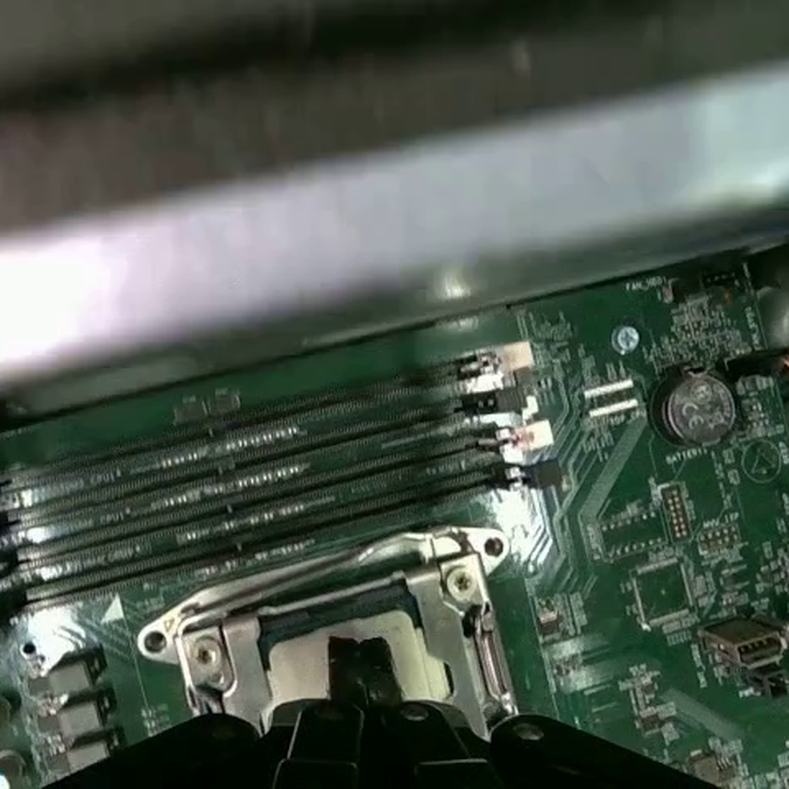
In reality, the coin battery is 2cm wide.
